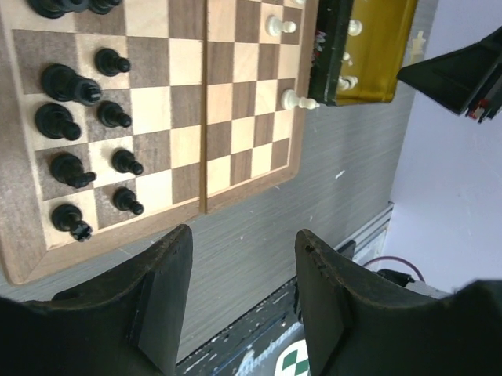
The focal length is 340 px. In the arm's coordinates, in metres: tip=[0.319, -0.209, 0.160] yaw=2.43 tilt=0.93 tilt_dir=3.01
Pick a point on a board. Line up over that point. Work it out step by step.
Board: at (1, 42)
Spot straight below the gripper: (109, 169)
Gap right in the image: about -0.043 m
Gap up in the image: about 0.077 m
Image right, in the arm's axes = (cos(yaw), sin(yaw)) = (cos(2.43), sin(2.43)) = (-0.757, 0.653)
Image up, in the arm's axes = (-sin(yaw), cos(yaw)) = (-0.653, -0.757)
Move = gap right * image right + gap up * image up = -0.043 * (-0.757, 0.653) + 0.077 * (-0.653, -0.757) = (-0.018, -0.086) m
New position = tip + move = (0.319, -0.209) + (-0.018, -0.086) = (0.301, -0.295) m
Distance to move = sqrt((-0.018)^2 + (-0.086)^2) = 0.088 m
Already lined up (within 0.02 m)? 0.088 >= 0.02, so no
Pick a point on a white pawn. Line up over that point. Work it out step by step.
White pawn: at (292, 101)
Spot straight below the gripper: (109, 169)
Gap right in the image: about 0.184 m
Gap up in the image: about 0.024 m
Image right, in the arm's axes = (cos(yaw), sin(yaw)) = (cos(2.43), sin(2.43)) = (-0.757, 0.653)
Image up, in the arm's axes = (-sin(yaw), cos(yaw)) = (-0.653, -0.757)
Move = gap right * image right + gap up * image up = 0.184 * (-0.757, 0.653) + 0.024 * (-0.653, -0.757) = (-0.155, 0.102) m
New position = tip + move = (0.319, -0.209) + (-0.155, 0.102) = (0.164, -0.107) m
Distance to move = sqrt((-0.155)^2 + 0.102^2) = 0.186 m
Already lined up (within 0.02 m)? 0.186 >= 0.02, so no
